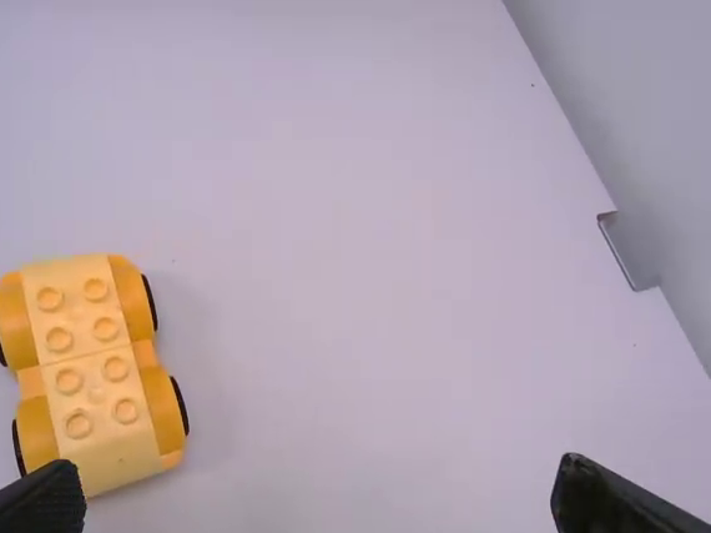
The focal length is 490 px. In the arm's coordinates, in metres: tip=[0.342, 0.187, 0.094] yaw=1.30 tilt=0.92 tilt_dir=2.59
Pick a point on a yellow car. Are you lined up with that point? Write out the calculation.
Yellow car: at (71, 321)
Where the gripper would land, going straight down: (212, 506)
Offset right in the picture: about -0.062 m
Offset up in the picture: about 0.060 m
Picture right, in the arm's axes = (cos(yaw), sin(yaw)) = (cos(1.30), sin(1.30)) = (0.267, 0.964)
Picture up, in the arm's axes = (-sin(yaw), cos(yaw)) = (-0.964, 0.267)
Move = offset right * picture right + offset up * picture up = -0.062 * (0.267, 0.964) + 0.060 * (-0.964, 0.267) = (-0.074, -0.044) m
Target = tip + move = (0.342, 0.187) + (-0.074, -0.044) = (0.268, 0.143) m
Distance to move = sqrt((-0.074)^2 + (-0.044)^2) = 0.086 m
Lined up (within 0.02 m)? 0.086 >= 0.02, so no
